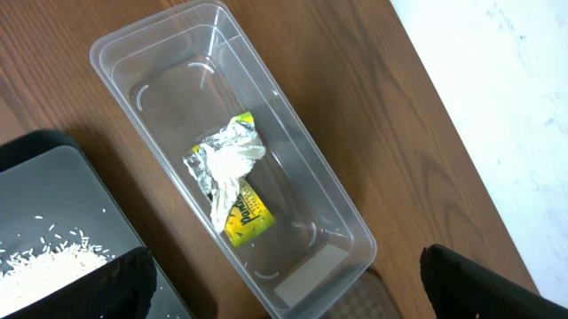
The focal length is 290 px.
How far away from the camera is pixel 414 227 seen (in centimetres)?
45.8

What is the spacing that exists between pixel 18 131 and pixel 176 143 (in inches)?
5.98

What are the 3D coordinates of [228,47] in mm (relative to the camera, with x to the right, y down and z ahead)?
(-61, -121, 308)

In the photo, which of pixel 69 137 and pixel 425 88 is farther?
pixel 425 88

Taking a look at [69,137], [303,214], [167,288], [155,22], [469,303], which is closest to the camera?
[469,303]

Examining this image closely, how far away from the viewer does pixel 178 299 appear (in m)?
0.322

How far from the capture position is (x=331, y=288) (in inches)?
11.90

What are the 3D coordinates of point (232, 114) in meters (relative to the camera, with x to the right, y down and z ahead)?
(-0.067, -0.058, 0.372)

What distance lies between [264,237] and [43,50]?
0.326 m

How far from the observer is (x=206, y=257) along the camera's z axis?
0.341 m

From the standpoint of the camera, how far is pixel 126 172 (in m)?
0.321

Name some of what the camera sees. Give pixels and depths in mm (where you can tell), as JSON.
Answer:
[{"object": "crumpled wrapper", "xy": [229, 177], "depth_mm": 314}, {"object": "clear tub", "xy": [293, 159]}]

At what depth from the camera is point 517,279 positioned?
0.531 m

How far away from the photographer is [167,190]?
0.334 m

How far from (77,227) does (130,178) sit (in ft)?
0.229

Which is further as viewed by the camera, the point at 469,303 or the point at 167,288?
the point at 167,288

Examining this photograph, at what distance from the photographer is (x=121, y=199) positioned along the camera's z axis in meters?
0.317

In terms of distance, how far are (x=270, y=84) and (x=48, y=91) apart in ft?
0.779
